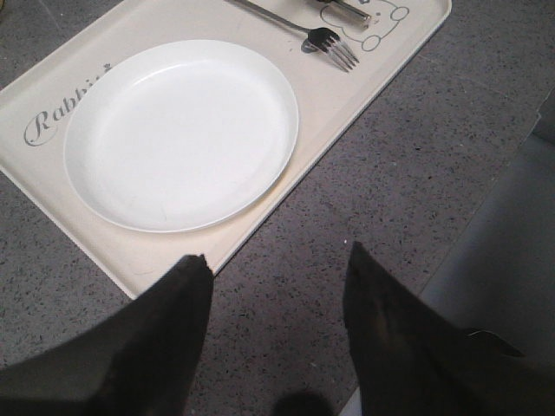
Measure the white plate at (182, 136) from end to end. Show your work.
True size ≈ 18.3 cm
Opposite edges: (68, 174), (295, 98)
Size in the image = √((295 − 68)² + (174 − 98)²) = 239 px
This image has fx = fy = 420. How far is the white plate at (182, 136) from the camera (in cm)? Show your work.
Distance from the camera = focal length × true size ÷ size in the image = 420 × 18.3 ÷ 239 = 32.2 cm
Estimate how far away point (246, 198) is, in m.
0.311
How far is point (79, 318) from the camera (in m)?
0.286
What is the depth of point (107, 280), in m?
0.297
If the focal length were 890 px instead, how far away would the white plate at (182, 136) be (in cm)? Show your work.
Distance from the camera = focal length × true size ÷ size in the image = 890 × 18.3 ÷ 239 = 68.1 cm
